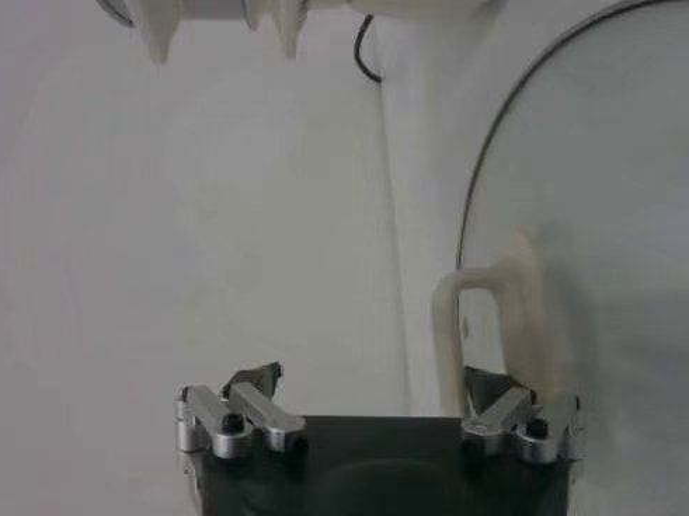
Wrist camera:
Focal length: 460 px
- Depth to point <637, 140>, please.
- Approximately 0.172 m
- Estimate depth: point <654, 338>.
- Approximately 0.170 m
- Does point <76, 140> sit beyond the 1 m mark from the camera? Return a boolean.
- False
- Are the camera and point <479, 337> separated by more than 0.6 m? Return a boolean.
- False
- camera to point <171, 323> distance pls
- Approximately 0.500 m
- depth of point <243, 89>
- Approximately 0.542 m
